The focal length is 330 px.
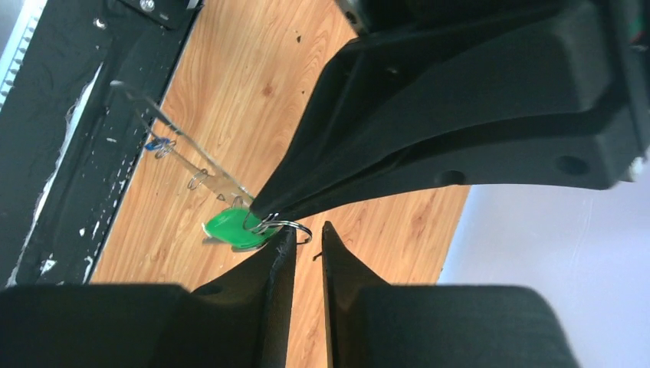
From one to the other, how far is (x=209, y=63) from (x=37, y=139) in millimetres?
193

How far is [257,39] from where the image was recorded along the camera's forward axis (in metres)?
0.43

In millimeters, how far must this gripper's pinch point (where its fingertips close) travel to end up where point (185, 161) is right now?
308

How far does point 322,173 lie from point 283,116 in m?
0.37

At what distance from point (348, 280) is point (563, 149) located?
62mm

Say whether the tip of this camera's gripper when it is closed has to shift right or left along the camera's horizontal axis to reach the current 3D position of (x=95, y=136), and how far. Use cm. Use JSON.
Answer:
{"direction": "left", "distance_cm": 23.5}

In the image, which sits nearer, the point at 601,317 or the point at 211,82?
the point at 211,82

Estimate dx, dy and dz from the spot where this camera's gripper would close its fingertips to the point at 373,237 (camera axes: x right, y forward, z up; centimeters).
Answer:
(10.6, 48.8, -8.7)

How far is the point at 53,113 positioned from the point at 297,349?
0.49 meters

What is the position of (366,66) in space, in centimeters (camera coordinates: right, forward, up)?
(1.7, 12.5, 4.4)

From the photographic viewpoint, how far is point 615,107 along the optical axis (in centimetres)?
7.4

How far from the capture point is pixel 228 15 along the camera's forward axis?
40.6 centimetres

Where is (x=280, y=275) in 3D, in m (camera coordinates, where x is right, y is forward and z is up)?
(-0.011, 0.091, -0.026)

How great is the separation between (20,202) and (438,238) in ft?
2.43

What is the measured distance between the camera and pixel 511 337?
30 millimetres

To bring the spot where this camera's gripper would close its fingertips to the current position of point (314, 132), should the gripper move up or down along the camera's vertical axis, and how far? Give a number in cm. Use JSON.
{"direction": "up", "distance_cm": 4.1}

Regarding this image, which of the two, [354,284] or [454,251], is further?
[454,251]

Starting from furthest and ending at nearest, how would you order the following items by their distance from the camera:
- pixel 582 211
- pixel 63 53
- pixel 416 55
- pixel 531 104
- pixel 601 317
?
pixel 582 211
pixel 601 317
pixel 63 53
pixel 416 55
pixel 531 104

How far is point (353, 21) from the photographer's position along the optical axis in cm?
13.6

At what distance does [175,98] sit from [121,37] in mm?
79

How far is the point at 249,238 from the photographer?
148 millimetres

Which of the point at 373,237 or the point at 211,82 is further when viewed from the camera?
the point at 373,237

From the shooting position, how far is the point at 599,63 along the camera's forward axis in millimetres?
67

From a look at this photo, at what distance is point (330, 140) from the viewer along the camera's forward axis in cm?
12.7

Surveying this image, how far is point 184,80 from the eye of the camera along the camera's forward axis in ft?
1.28

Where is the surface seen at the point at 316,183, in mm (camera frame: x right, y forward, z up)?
(-2, 124, -1)

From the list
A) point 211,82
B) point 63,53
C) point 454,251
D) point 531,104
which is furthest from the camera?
point 454,251
